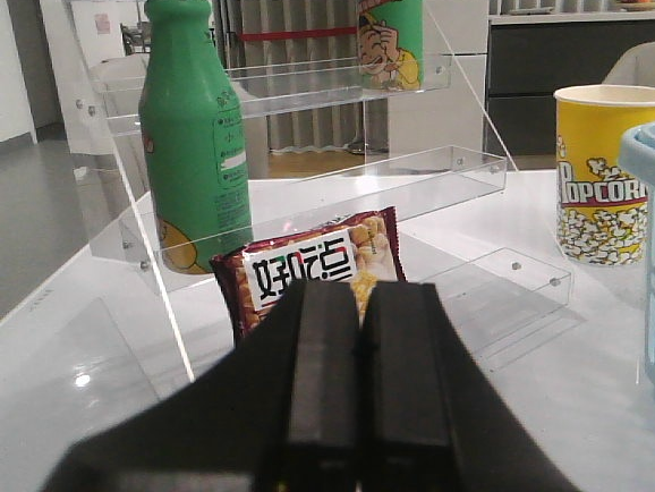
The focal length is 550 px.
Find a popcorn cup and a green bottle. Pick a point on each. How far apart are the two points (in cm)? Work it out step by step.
Popcorn cup: at (603, 200), depth ≈ 56.8 cm
Green bottle: at (189, 111), depth ≈ 35.0 cm
Offset in the image plane ≈ 35.7 cm
Depth offset = 56.8 − 35.0 = 21.8 cm
Total distance = √(offset in the image plane² + depth offset²) = √(35.7² + 21.8²) = 41.8 cm
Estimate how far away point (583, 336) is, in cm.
47.6
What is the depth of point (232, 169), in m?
0.37
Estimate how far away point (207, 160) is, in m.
0.36
